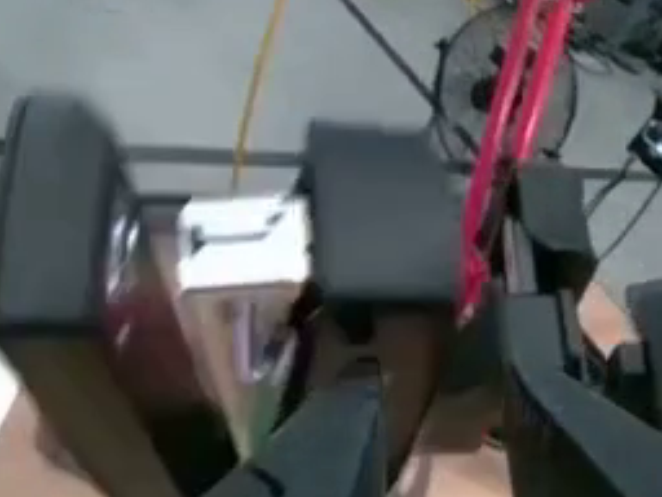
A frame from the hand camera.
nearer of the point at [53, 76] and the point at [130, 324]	the point at [130, 324]
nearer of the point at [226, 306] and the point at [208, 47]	the point at [226, 306]
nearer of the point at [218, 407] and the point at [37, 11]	the point at [218, 407]
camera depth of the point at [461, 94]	2.8 metres
